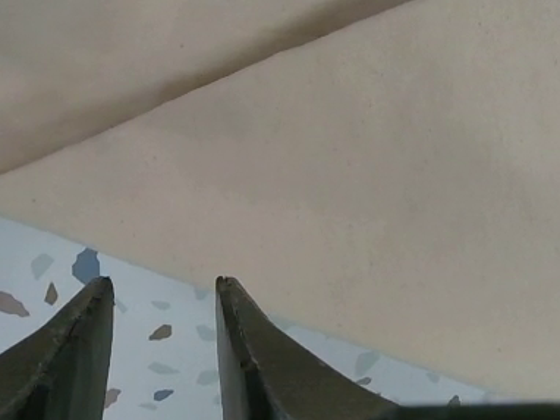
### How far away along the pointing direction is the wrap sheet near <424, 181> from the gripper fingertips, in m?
0.074 m

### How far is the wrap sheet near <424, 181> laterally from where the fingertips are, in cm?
right: 10.0 cm

